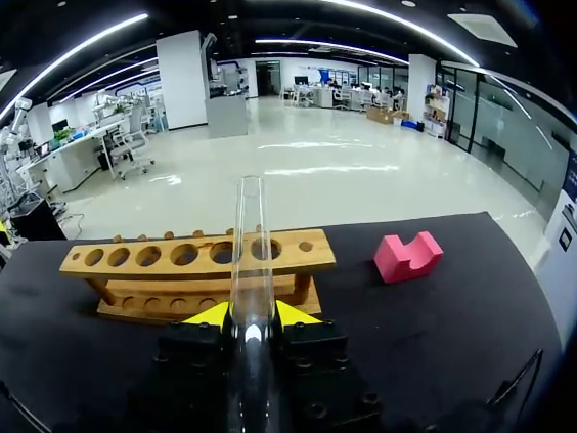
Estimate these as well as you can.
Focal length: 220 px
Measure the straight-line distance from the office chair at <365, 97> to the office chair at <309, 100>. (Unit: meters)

roughly 1.698 metres

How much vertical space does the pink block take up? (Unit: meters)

roughly 0.039 metres

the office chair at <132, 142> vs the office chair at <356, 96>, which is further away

the office chair at <356, 96>

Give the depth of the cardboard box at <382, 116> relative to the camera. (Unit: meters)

roughly 4.382 metres

